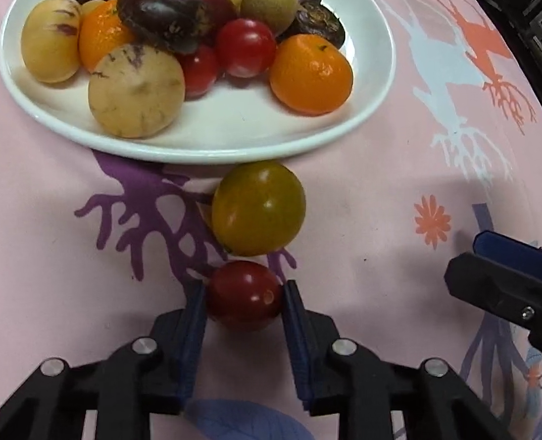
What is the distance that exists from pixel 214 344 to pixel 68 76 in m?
0.149

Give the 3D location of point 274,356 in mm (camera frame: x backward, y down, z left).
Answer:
(-135, 63, -2)

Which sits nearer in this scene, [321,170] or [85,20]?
[85,20]

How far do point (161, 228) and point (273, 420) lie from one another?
0.348ft

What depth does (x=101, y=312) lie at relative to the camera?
0.118 meters

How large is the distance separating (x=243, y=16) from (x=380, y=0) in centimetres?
19.7

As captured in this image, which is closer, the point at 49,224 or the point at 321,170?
the point at 49,224

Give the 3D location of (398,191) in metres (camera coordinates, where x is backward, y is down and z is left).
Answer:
(-0.177, -0.016, -0.078)

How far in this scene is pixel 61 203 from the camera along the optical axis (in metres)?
0.124

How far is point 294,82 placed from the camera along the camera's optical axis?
138mm

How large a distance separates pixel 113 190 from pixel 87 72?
0.073 meters

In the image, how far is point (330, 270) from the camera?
153mm

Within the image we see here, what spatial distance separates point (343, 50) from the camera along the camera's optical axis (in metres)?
0.187

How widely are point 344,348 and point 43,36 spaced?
16.9 centimetres

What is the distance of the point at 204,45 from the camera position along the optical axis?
13.1 cm

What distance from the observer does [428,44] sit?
0.776ft

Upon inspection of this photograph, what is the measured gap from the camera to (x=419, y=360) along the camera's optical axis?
0.508 ft

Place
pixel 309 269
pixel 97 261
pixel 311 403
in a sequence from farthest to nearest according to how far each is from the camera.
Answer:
1. pixel 309 269
2. pixel 97 261
3. pixel 311 403

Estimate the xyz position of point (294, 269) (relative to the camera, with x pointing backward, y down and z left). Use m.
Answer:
(-0.147, 0.024, -0.011)

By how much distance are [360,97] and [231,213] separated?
0.325 ft

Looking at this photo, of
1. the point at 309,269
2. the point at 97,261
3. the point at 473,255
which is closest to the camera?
the point at 473,255

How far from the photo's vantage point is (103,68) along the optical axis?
0.096 meters

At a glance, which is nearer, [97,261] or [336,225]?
[97,261]
